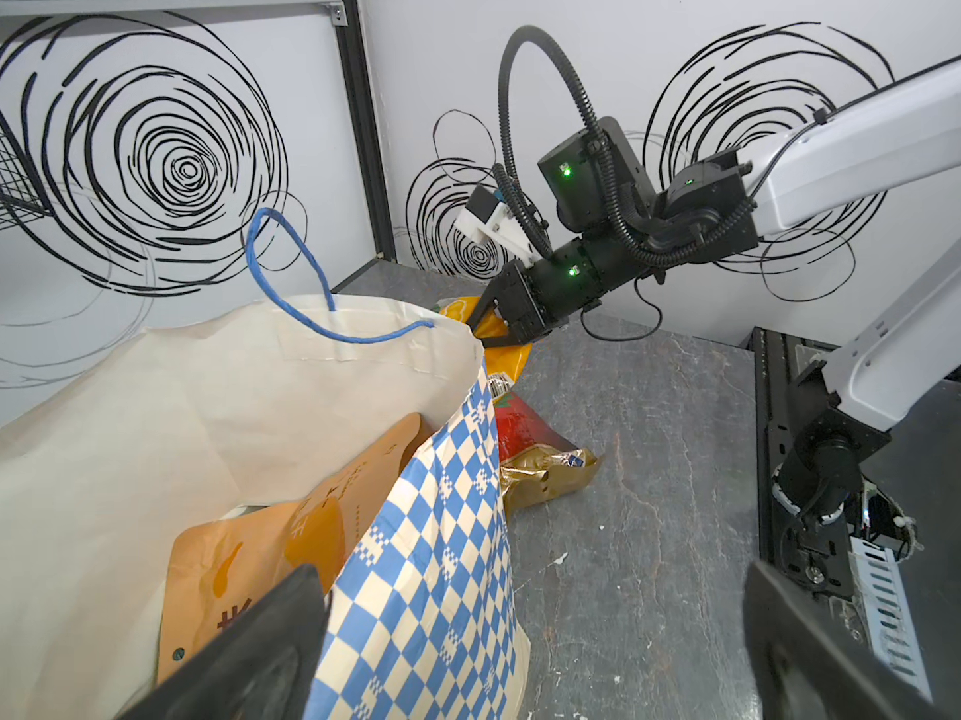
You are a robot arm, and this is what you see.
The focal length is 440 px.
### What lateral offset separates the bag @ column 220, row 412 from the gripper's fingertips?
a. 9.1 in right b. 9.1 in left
b

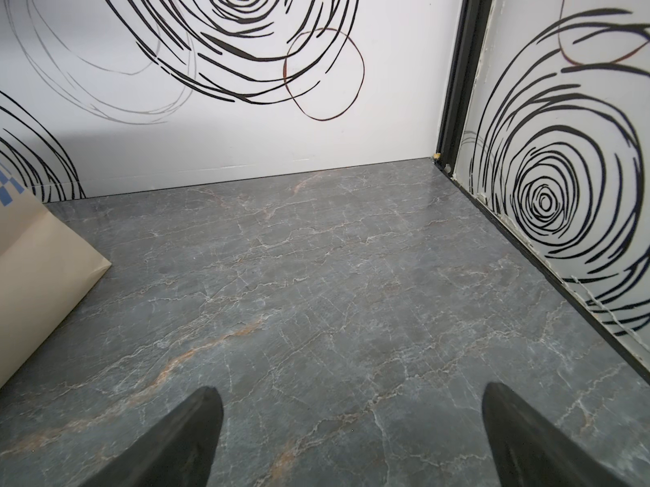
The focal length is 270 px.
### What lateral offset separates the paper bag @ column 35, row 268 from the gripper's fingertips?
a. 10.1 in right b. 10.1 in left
b

